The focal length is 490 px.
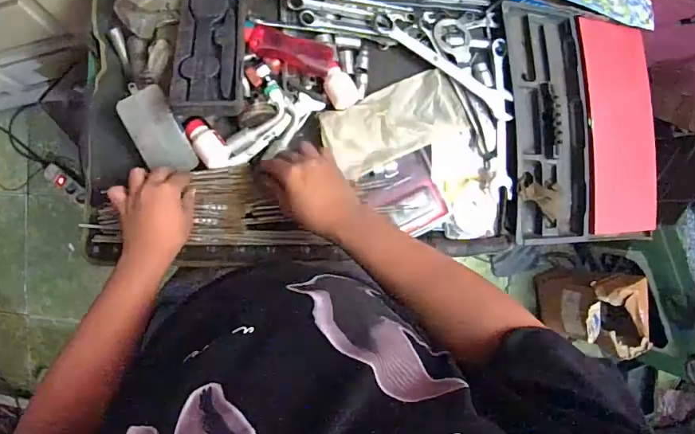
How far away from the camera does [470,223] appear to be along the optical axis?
754 millimetres

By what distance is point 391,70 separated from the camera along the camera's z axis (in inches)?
28.08

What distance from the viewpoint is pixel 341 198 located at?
562 mm

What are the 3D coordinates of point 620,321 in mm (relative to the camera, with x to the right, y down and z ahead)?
(916, 341, 1411)

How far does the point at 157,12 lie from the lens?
2.027 ft

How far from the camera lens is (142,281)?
475mm

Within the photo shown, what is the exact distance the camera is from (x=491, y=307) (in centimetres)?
45.9

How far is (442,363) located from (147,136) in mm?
471

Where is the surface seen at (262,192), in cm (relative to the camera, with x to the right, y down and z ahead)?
(-11.9, -3.5, 68.1)

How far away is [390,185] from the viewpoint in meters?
0.733

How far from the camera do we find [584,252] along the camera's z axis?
1.647 meters

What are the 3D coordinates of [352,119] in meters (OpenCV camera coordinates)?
(0.010, -0.136, 0.683)

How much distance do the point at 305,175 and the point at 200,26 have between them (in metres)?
0.249

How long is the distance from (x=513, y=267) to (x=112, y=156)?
133.4 centimetres

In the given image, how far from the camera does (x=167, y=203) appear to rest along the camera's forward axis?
54.1cm
